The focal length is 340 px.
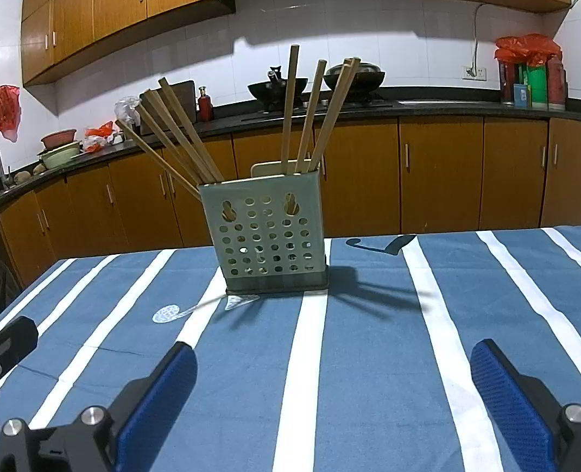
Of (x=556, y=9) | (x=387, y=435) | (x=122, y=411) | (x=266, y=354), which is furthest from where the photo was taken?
(x=556, y=9)

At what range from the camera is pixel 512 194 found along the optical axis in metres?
1.390

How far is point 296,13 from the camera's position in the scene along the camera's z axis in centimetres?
168.6

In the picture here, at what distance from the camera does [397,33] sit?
1.648 meters

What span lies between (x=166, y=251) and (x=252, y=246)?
0.241m

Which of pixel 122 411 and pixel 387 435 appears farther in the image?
pixel 387 435

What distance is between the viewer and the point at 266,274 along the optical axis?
1.290 feet

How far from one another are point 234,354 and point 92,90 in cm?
256.3

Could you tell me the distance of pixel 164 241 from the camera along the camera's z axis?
176.3cm

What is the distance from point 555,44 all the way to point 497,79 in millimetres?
496

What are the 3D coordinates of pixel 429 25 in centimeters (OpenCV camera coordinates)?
(78.4, -128.7, 159.1)

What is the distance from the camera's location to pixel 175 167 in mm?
1581

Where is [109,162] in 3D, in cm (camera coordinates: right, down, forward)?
(-100.4, -40.8, 161.2)

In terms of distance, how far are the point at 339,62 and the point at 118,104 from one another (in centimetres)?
144.7

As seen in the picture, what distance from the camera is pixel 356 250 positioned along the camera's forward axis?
1.539 feet

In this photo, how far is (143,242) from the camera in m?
1.783

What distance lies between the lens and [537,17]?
137.9 cm

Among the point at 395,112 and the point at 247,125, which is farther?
the point at 247,125

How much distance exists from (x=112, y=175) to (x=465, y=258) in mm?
1778

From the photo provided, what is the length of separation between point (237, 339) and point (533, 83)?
6.749 feet

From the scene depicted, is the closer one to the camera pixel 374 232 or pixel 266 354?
pixel 266 354

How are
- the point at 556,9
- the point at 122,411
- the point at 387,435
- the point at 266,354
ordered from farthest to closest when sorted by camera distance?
the point at 556,9, the point at 266,354, the point at 387,435, the point at 122,411

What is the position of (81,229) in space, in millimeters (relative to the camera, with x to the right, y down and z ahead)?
(-1331, -57, 1816)
